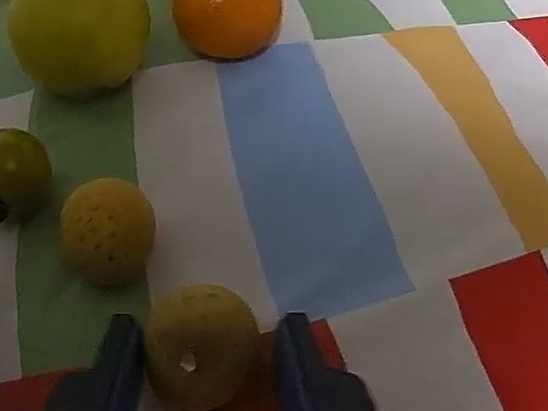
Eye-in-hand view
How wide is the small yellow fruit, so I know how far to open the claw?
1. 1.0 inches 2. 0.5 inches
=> 1
